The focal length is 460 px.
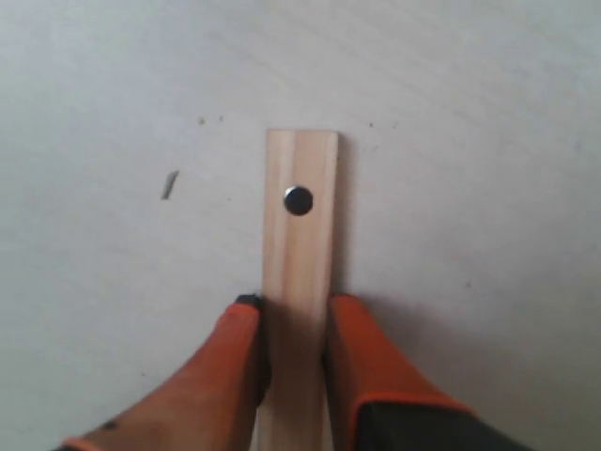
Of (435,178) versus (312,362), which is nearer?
(312,362)

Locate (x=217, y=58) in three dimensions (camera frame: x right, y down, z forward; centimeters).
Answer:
(-1.9, -3.4, 10.7)

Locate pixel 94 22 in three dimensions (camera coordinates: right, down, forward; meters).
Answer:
(-0.046, -0.042, 0.106)

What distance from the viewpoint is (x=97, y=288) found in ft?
0.39

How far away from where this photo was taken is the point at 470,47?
10.5cm

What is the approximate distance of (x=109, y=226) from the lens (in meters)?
0.12

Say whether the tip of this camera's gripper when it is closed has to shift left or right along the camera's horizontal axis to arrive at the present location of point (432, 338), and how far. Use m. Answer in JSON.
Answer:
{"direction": "right", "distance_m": 0.035}

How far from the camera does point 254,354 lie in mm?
86

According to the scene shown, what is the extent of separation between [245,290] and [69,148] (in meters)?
0.05

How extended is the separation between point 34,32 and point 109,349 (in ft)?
0.26

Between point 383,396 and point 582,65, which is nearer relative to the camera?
point 383,396

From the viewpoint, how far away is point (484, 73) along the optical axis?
0.11 metres

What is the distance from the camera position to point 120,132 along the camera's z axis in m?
0.11

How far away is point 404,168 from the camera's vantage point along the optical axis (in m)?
0.11

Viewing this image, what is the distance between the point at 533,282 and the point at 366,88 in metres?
0.06

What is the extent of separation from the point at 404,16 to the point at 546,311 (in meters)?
0.08

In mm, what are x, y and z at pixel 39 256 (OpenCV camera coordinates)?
(-65, 12, 116)

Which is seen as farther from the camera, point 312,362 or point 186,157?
point 186,157

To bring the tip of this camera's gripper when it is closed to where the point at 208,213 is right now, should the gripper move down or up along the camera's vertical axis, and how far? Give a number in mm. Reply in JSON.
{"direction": "up", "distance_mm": 30}

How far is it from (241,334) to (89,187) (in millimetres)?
53

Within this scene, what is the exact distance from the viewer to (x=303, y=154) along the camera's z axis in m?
0.10

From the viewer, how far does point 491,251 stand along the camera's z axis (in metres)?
0.12

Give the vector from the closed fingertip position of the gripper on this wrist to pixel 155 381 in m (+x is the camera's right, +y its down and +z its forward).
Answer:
(-0.037, 0.014, 0.003)

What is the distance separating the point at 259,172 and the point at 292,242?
19 mm

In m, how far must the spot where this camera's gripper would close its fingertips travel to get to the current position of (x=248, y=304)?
0.02
